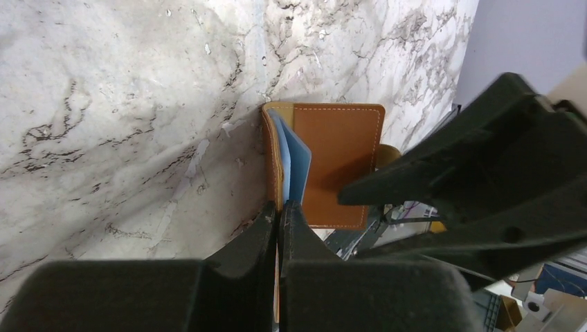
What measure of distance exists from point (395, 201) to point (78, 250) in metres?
0.188

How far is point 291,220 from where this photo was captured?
11.2 centimetres

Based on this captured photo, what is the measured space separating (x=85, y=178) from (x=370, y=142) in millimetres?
160

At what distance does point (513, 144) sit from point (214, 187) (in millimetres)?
172

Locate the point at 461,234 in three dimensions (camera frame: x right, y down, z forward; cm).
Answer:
(8.3, 3.3, 15.0)

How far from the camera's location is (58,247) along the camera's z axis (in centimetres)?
12.0

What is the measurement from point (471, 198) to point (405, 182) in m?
0.040

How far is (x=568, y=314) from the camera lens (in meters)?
0.672

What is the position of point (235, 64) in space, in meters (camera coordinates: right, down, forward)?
(-0.033, -0.056, 0.160)

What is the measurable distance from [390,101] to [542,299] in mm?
798

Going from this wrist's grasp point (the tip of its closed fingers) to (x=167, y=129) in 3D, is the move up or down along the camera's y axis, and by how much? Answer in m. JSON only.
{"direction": "up", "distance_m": 0.037}

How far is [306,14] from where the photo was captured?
19.2 cm

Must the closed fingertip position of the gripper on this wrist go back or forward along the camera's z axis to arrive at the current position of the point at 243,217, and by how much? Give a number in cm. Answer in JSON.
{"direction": "forward", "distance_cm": 5.9}

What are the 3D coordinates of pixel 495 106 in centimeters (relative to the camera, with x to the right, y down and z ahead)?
(10.8, -3.4, 16.2)

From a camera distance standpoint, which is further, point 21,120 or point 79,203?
point 79,203

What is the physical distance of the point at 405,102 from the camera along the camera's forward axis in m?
0.408

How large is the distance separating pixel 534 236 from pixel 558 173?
0.038m

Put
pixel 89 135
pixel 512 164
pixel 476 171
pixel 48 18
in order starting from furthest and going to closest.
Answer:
pixel 476 171 → pixel 512 164 → pixel 89 135 → pixel 48 18

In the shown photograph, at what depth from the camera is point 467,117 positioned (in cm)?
17.2

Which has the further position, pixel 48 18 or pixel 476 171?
pixel 476 171

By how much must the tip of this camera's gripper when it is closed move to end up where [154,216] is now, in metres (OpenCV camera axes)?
(-0.064, 0.005, 0.002)

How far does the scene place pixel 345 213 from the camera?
230 millimetres

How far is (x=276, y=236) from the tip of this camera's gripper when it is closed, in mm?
39

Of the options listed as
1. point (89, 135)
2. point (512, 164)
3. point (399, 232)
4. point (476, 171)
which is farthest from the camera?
point (399, 232)

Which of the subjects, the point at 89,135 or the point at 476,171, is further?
the point at 476,171

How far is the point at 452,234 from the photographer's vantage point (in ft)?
0.499

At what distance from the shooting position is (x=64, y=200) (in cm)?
11.6
